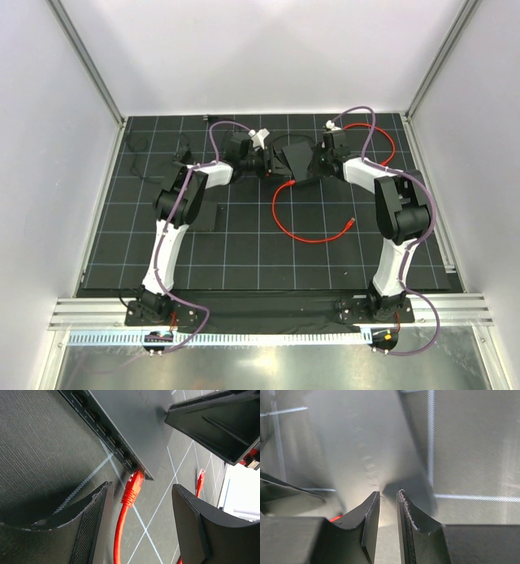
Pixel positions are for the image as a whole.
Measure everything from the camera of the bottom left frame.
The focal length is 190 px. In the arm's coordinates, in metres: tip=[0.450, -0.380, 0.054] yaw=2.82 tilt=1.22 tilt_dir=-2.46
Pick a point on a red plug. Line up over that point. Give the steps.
Red plug: at (134, 485)
Where the gripper would land: (109, 482)
Offset right in the image ≈ 0.017 m
Offset up in the image ≈ -0.003 m
Image right, in the arm's axes = (cos(yaw), sin(yaw)) = (cos(2.82), sin(2.82)) = (-0.949, 0.316)
Image up, in the arm's axes = (-sin(yaw), cos(yaw)) = (-0.316, -0.949)
Move = offset right · image right + offset up · image up = 0.017 · (-0.949, 0.316) + (-0.003) · (-0.316, -0.949) = (-0.015, 0.008) m
Target = tip + move = (0.450, -0.380) + (-0.015, 0.008) = (0.435, -0.372) m
Distance to move = √((-0.015)² + 0.008²) = 0.017 m
Lined up already (within 0.02 m)? 0.017 < 0.02, so yes
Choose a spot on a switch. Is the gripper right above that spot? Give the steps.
Switch: at (113, 395)
Where the gripper would land: (109, 482)
Offset right in the image ≈ -0.026 m (as if seen from straight overhead; perspective puts the point's pixel right of the landing spot)
Offset up in the image ≈ 0.065 m
Image right, in the arm's axes = (cos(yaw), sin(yaw)) = (cos(2.82), sin(2.82)) = (-0.949, 0.316)
Image up, in the arm's axes = (-sin(yaw), cos(yaw)) = (-0.316, -0.949)
Move = offset right · image right + offset up · image up = -0.026 · (-0.949, 0.316) + 0.065 · (-0.316, -0.949) = (0.004, -0.070) m
Target = tip + move = (0.450, -0.380) + (0.004, -0.070) = (0.454, -0.450) m
Distance to move = √(0.004² + (-0.070)²) = 0.070 m
Lined up (within 0.02 m)? 0.070 ≥ 0.02, so no
